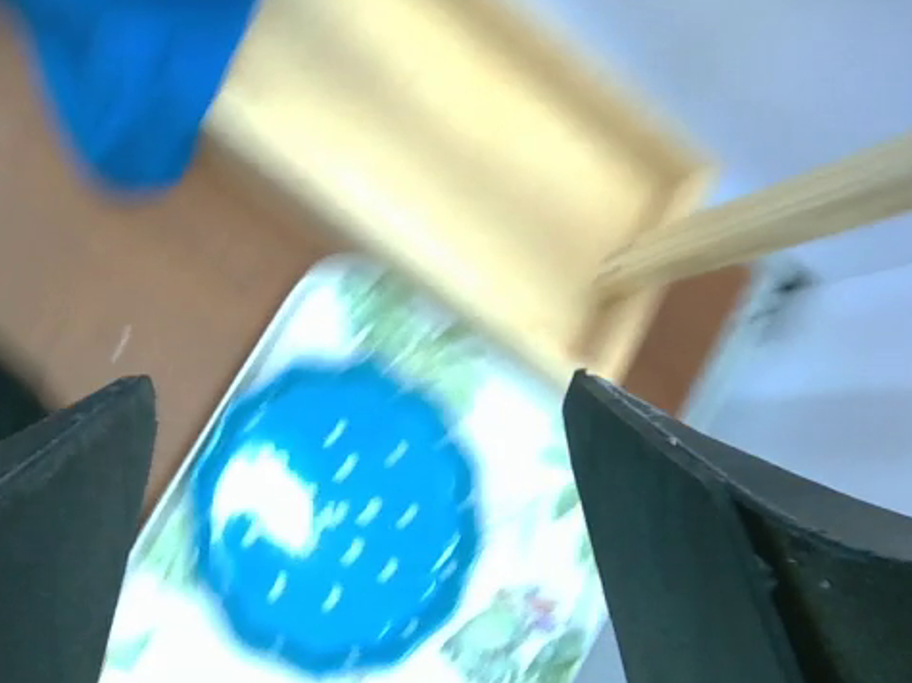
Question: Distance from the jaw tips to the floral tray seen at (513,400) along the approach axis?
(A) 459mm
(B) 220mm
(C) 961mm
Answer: B

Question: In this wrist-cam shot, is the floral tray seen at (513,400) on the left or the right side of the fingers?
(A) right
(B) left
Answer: A

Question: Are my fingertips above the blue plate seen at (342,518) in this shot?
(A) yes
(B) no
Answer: A

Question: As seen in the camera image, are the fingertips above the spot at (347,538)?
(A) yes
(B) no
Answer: A

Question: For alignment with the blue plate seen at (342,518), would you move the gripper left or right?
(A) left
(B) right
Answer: A

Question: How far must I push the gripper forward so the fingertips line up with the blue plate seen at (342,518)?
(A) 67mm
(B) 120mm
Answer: B

